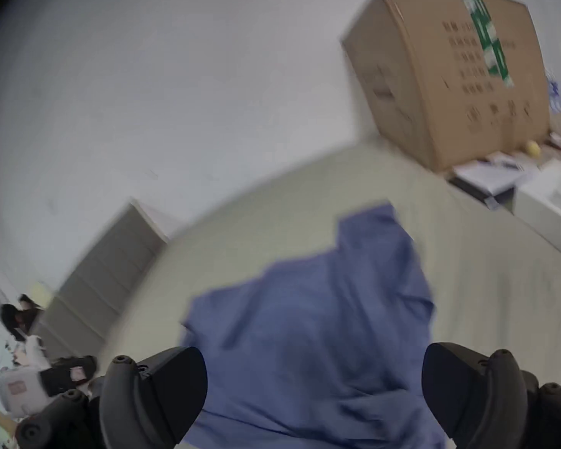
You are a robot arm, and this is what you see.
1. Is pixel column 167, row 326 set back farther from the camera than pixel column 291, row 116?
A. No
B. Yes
A. No
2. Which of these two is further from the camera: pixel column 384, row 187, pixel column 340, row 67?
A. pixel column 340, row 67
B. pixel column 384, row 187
A. pixel column 340, row 67
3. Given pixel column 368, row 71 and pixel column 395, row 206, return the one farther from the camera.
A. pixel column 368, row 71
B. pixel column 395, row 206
A. pixel column 368, row 71
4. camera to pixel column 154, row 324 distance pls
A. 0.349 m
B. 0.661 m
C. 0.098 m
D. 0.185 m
B. 0.661 m
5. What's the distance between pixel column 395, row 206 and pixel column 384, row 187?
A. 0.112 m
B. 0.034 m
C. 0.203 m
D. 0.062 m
A. 0.112 m
